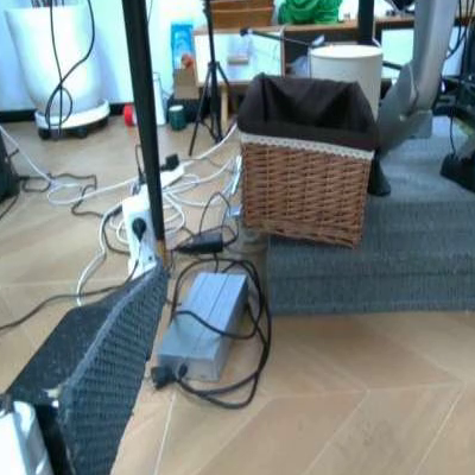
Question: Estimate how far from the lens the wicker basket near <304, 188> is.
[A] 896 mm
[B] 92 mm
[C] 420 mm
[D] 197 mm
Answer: A

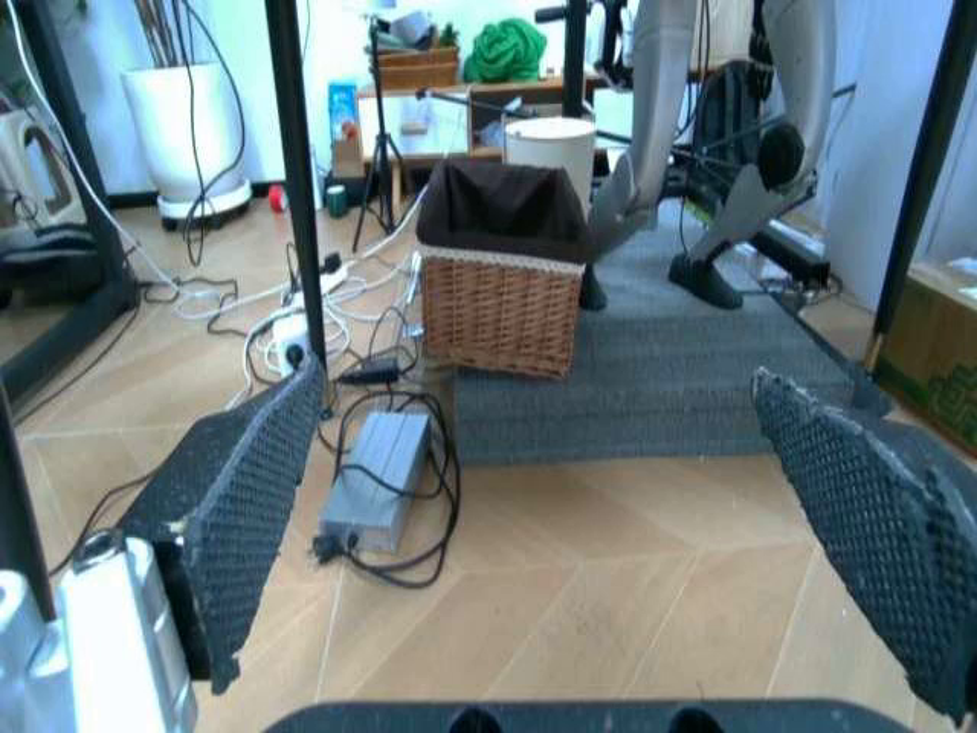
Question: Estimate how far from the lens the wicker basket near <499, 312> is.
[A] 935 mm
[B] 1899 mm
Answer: A

